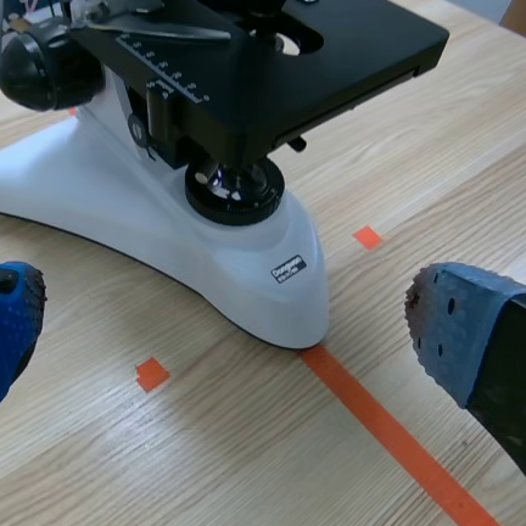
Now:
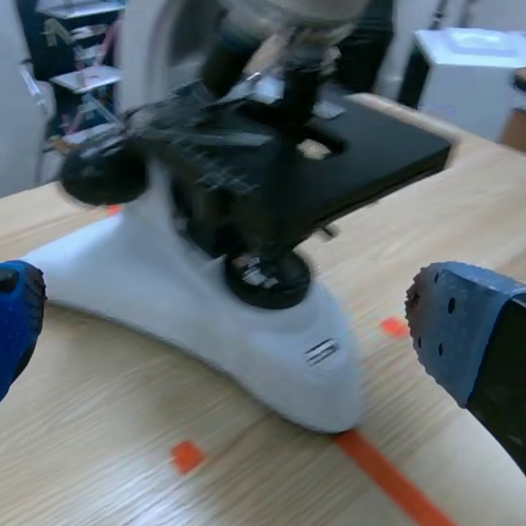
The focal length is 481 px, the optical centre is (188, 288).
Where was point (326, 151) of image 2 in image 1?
[300, 47]
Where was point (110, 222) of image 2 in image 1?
[64, 126]
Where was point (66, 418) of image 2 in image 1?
hidden
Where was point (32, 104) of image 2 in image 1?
out of view
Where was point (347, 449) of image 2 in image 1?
[311, 364]
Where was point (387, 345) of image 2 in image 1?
[359, 256]
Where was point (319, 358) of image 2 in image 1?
[287, 275]
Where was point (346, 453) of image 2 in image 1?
[310, 368]
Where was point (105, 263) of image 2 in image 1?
[62, 174]
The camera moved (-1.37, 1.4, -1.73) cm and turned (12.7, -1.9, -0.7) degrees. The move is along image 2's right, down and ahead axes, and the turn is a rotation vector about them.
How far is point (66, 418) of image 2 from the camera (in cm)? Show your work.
Match in image 1: hidden, so can't triangulate
Estimated depth ≈ 34.1 cm
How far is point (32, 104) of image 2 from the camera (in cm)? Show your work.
Match in image 1: out of view, so can't triangulate
Estimated depth ≈ 139.7 cm
